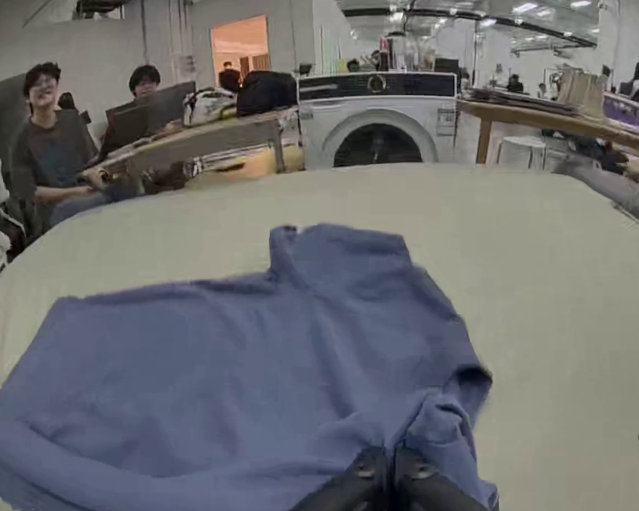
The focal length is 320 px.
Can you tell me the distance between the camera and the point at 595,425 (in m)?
0.166

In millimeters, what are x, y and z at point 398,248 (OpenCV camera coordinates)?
(102, -11, 404)

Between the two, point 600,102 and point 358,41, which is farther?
point 358,41

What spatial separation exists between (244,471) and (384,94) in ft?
3.875

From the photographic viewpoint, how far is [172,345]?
0.334 m

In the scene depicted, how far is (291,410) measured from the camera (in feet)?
0.799

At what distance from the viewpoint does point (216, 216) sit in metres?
0.705

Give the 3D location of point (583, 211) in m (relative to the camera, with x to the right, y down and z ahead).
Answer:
(0.580, -0.130, 0.545)

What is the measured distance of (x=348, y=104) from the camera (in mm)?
1105

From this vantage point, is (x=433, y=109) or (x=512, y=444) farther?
(x=433, y=109)

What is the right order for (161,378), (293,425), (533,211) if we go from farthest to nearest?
(533,211) → (161,378) → (293,425)

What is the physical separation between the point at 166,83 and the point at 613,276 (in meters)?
6.460

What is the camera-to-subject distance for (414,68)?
3.562 ft

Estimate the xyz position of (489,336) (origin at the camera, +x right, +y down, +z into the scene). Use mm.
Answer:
(172, 79, 281)

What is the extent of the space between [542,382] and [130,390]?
417mm

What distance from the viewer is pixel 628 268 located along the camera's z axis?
345 millimetres

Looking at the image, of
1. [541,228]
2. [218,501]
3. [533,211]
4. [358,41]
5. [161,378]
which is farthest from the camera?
[358,41]

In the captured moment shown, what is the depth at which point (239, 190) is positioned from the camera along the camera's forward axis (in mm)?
871

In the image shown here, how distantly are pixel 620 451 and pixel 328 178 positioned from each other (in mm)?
823

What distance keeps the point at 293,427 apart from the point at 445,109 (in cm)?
116.7

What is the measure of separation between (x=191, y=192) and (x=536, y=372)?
1.012 meters

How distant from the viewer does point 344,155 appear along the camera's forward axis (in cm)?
123.4
